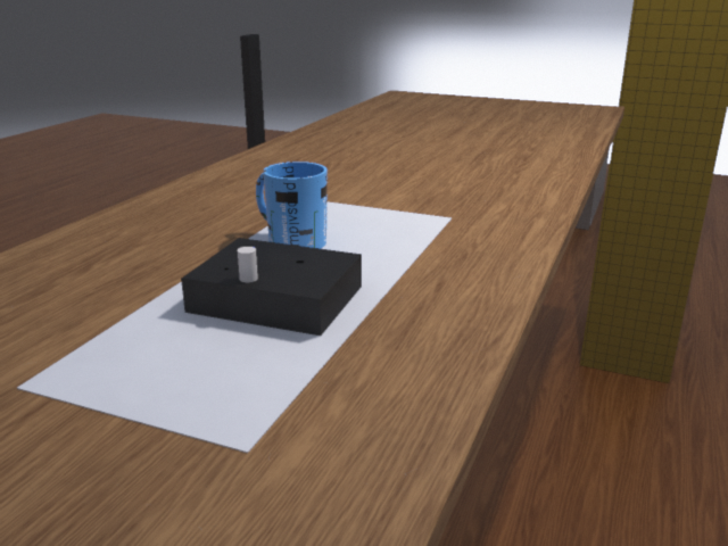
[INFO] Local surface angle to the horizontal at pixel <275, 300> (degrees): 90
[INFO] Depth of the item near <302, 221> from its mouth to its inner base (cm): 9.1
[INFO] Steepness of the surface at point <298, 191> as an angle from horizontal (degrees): 89
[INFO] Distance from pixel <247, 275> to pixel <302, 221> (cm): 17.3
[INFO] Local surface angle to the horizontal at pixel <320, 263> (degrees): 0
